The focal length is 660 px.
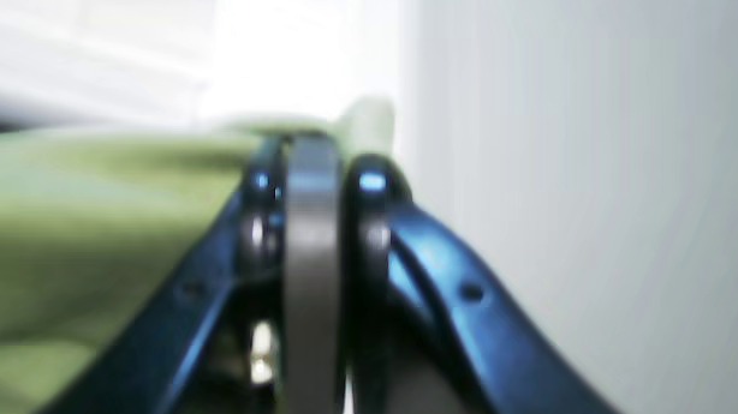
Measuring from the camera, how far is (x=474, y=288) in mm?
85

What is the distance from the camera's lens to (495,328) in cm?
7.8

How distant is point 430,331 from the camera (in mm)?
81

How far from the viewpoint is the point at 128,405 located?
64mm

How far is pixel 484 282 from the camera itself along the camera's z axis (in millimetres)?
86

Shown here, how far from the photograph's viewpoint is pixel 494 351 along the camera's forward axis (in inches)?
2.91
